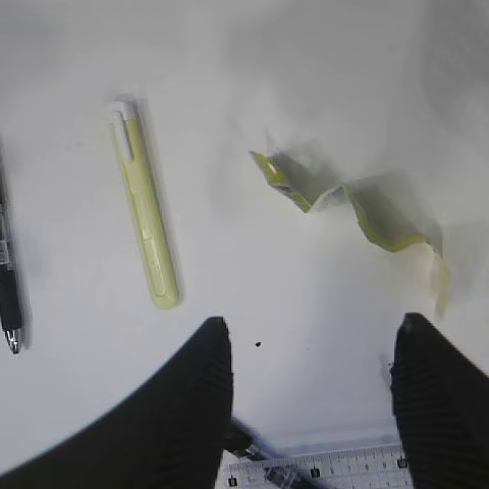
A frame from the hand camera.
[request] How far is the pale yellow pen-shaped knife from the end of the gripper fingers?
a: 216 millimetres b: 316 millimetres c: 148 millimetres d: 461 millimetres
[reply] a
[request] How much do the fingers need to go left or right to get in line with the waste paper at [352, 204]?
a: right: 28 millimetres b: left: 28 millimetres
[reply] a
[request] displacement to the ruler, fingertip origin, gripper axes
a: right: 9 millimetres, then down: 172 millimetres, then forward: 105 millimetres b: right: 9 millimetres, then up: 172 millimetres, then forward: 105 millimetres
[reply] a
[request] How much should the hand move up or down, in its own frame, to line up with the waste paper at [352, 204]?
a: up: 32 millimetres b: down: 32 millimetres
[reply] b
